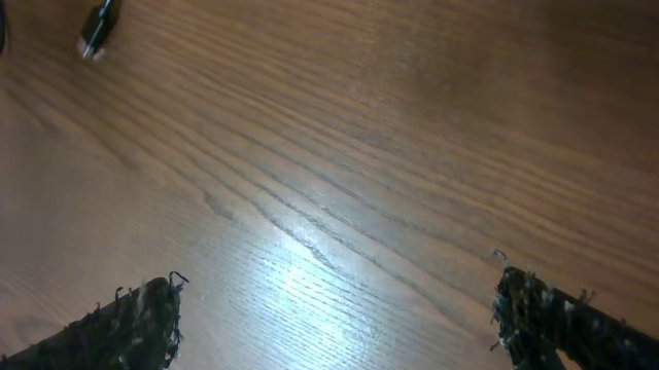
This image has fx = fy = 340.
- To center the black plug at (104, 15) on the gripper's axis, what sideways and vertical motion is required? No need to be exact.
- 6 in left; 3 in up
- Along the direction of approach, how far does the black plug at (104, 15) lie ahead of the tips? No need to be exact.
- 8 in
